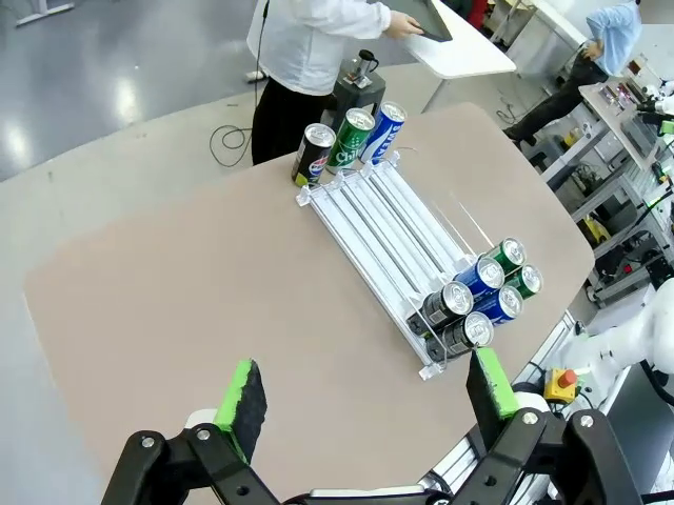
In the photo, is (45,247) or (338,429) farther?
(45,247)

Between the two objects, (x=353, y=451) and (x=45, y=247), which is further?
(x=45, y=247)

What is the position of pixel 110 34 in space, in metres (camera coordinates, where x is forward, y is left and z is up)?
(1.883, 1.593, 1.612)

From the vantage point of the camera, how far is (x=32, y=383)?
106.2cm

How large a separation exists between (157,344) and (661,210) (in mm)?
2438

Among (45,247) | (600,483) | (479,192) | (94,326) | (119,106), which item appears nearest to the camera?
(600,483)

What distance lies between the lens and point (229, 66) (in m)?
2.03

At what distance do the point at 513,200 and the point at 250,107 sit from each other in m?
1.60

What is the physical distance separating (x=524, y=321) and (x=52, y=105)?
2.36 m

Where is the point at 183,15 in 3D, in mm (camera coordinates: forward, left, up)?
(2150, 1159, 1851)

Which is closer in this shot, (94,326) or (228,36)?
(94,326)

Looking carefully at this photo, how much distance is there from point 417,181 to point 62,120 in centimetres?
189.3

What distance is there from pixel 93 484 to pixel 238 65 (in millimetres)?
2309

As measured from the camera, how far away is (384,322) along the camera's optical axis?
0.62 m

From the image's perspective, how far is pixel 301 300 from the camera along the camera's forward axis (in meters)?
0.59

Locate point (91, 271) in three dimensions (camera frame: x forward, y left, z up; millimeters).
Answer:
(490, 383, -3)

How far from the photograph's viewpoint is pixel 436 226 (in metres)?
0.74

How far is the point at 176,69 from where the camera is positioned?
188.9 cm

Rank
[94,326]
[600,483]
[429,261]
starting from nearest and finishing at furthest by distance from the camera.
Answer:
[600,483] → [94,326] → [429,261]

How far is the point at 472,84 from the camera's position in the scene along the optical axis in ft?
8.89

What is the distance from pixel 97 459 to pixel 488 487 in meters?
0.52

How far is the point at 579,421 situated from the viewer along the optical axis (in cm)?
9.8

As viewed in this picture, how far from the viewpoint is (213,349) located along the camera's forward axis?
512 millimetres
